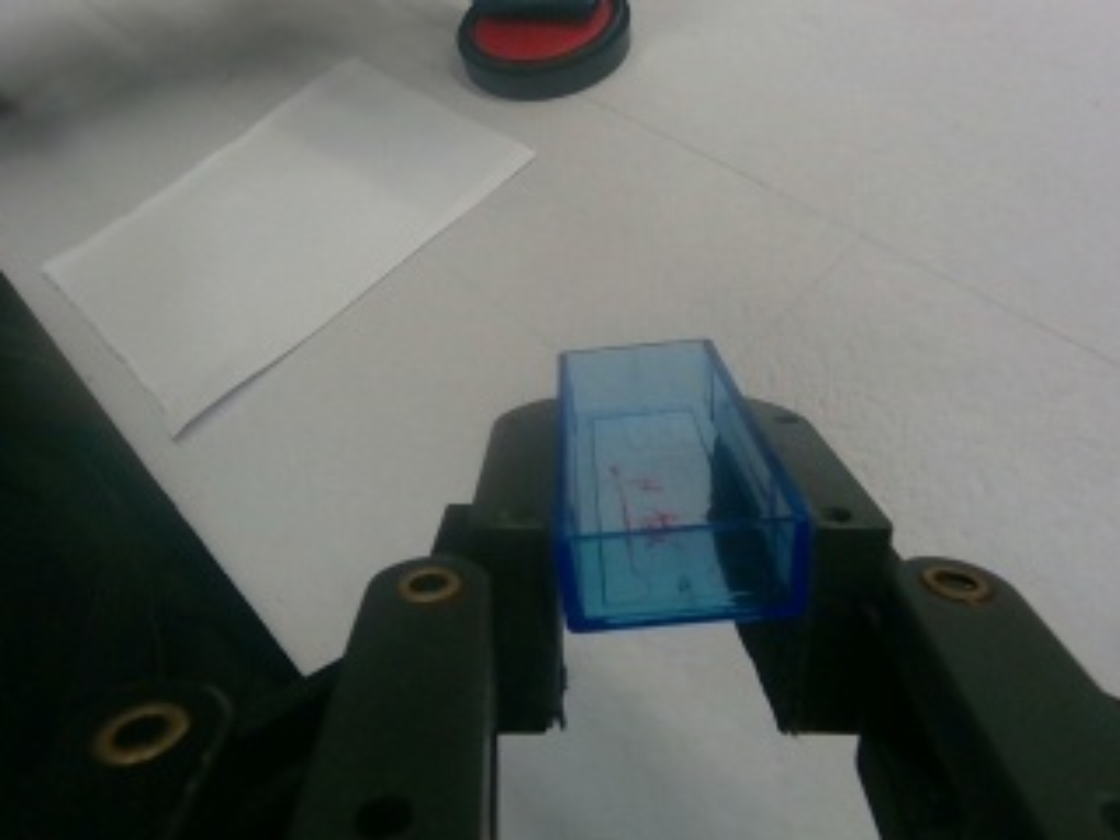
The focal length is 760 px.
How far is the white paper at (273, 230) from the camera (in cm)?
27.5
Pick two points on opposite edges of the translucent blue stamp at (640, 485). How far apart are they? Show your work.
True size ≈ 2.5 cm
Edges: (562, 491), (785, 476)
Size in the image = √((785 − 562)² + (491 − 476)²) = 224 px
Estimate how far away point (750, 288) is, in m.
0.228
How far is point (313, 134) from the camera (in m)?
0.298
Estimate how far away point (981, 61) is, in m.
0.270
